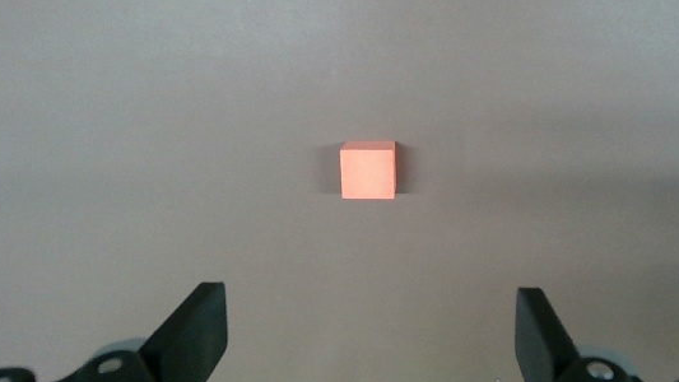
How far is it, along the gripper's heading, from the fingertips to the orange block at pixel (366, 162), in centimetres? Around 41.5 cm forward.
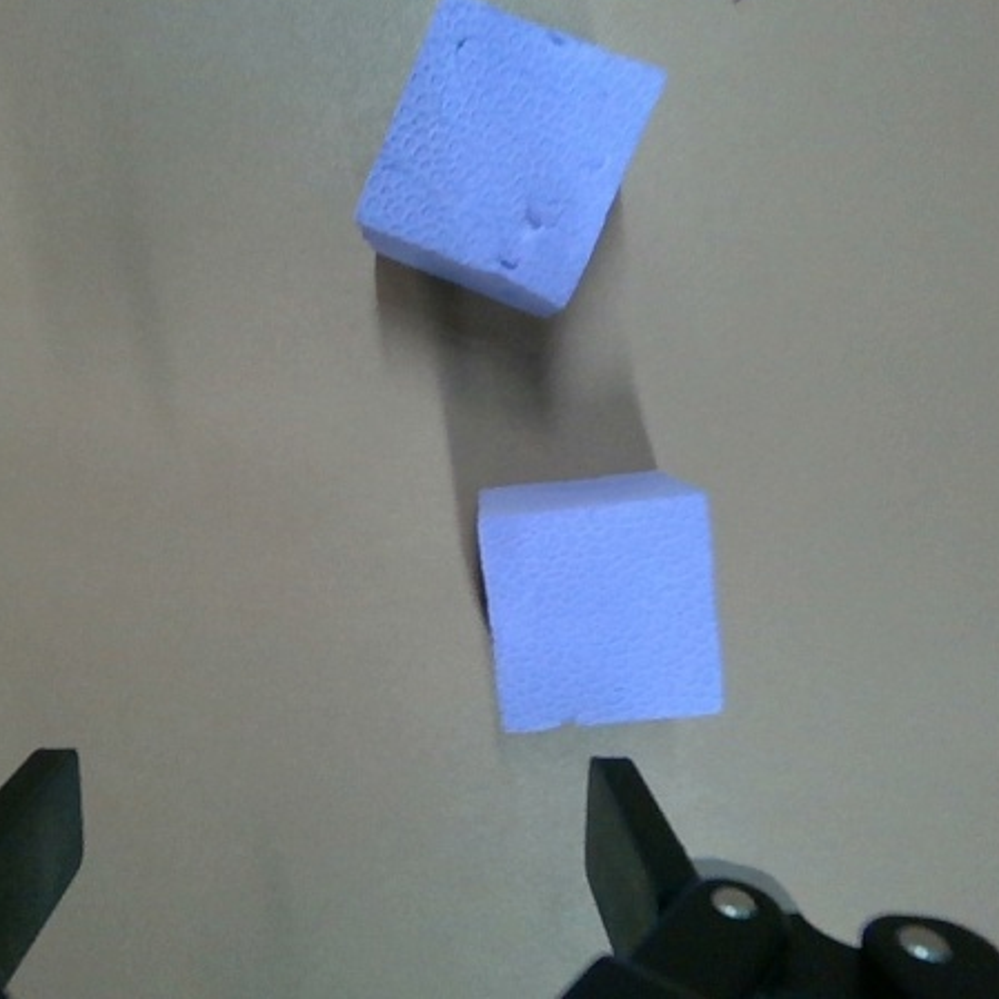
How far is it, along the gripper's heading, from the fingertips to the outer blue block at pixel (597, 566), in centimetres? Around 6.2 cm forward.
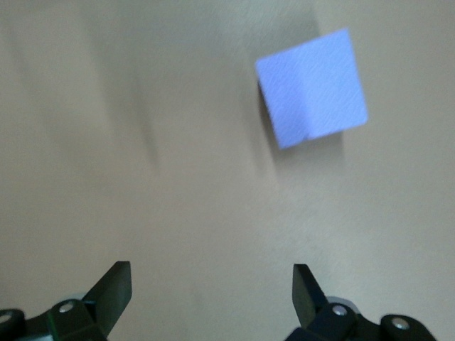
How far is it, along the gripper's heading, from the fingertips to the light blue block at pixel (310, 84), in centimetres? Around 2.1 cm forward.
